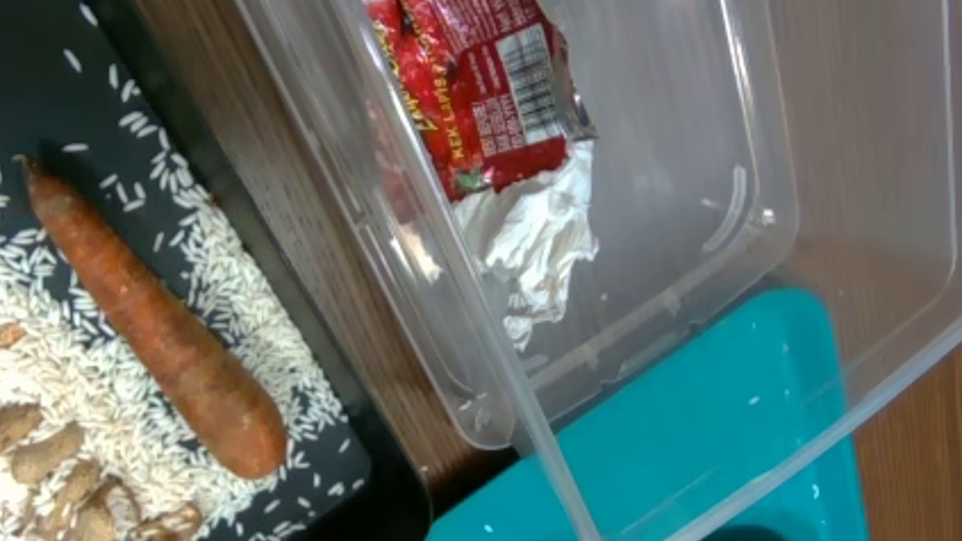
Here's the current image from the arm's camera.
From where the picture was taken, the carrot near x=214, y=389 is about 24 centimeters away.
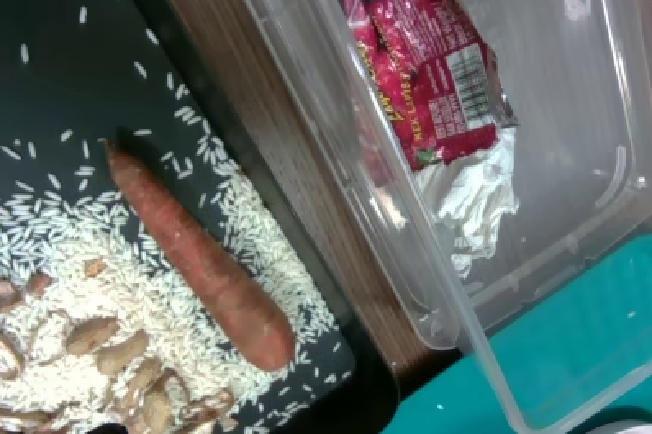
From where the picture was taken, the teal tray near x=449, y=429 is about 36 centimeters away.
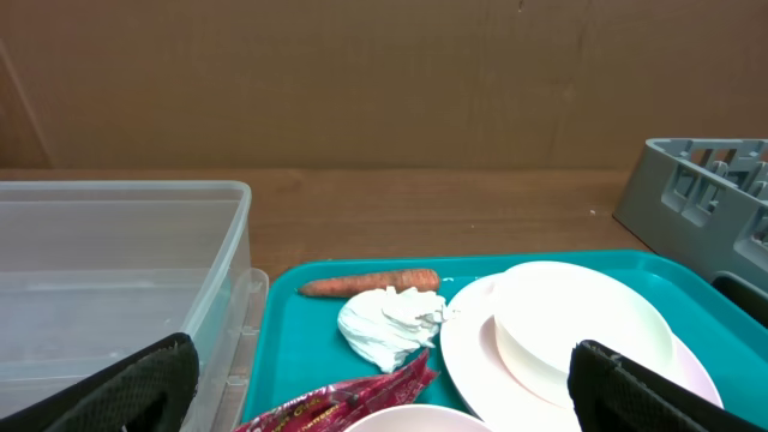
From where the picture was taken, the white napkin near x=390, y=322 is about 29 centimeters away.
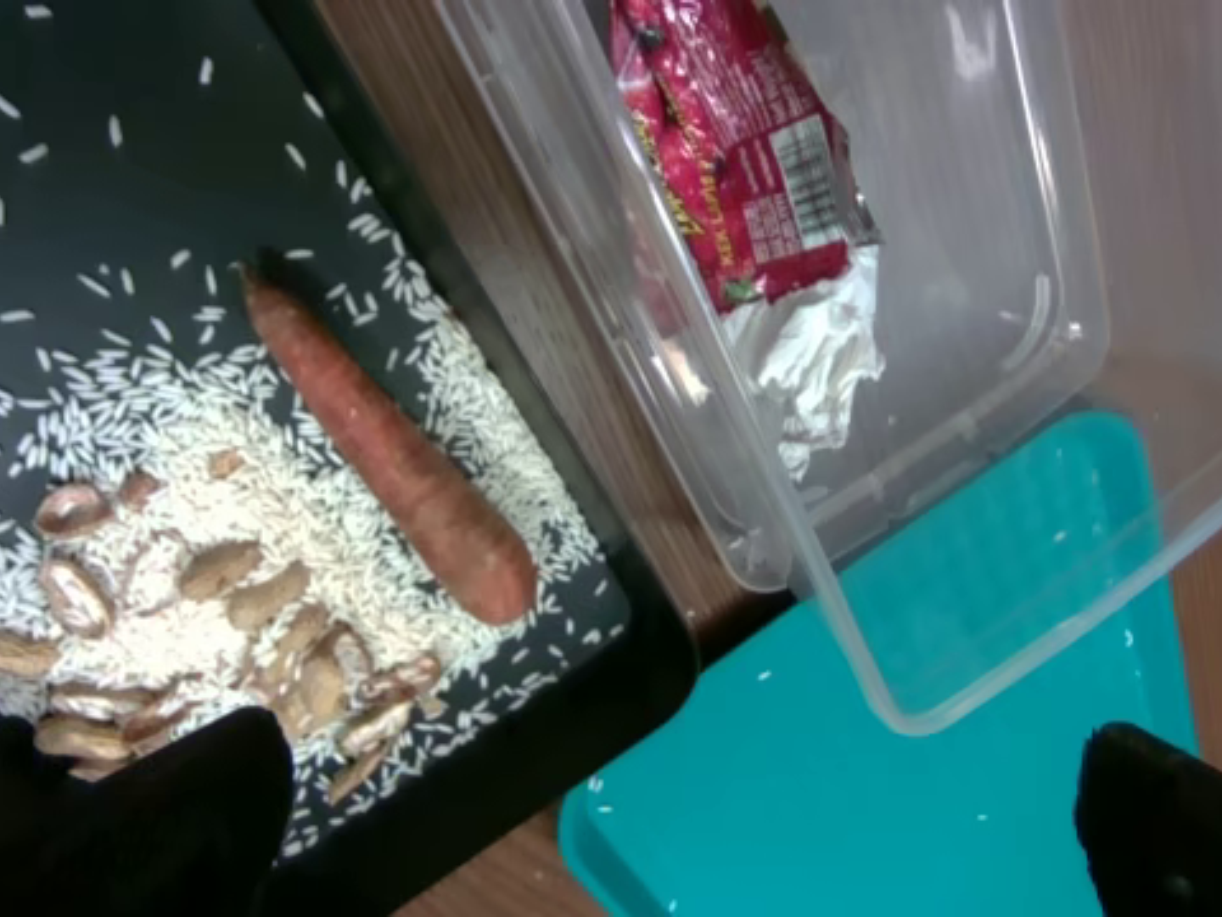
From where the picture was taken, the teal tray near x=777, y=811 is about 38 centimeters away.
